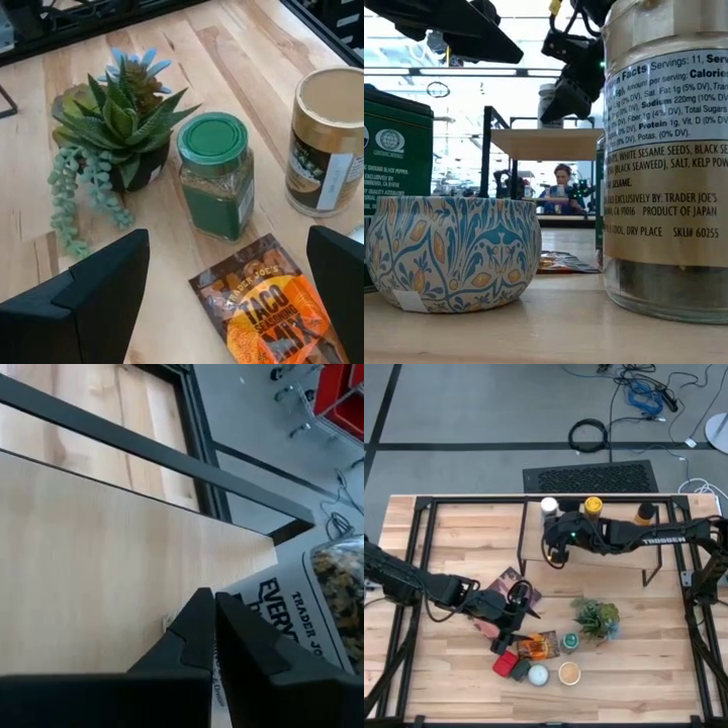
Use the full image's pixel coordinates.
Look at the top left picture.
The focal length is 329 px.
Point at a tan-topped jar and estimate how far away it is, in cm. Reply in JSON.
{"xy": [337, 141], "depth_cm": 20.1}
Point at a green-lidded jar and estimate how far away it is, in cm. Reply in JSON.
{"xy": [215, 173], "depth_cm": 20.6}
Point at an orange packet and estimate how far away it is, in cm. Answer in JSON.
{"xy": [266, 302], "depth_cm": 24.3}
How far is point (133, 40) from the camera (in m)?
0.481
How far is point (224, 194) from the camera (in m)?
0.219
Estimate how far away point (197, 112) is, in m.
0.376
